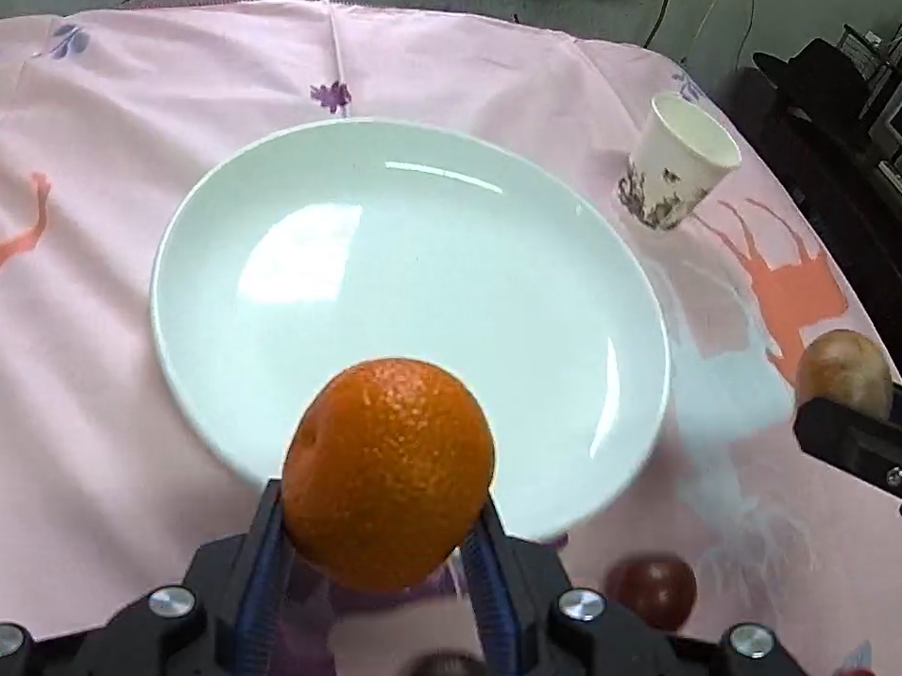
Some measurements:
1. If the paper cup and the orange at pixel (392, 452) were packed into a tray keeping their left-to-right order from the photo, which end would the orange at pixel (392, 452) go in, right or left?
Left.
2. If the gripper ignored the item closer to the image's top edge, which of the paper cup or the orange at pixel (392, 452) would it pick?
The orange.
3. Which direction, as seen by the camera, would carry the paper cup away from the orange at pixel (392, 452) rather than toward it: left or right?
Right.
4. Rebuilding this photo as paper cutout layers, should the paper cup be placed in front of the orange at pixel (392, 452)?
No.
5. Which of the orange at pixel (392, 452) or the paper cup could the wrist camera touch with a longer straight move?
The paper cup.
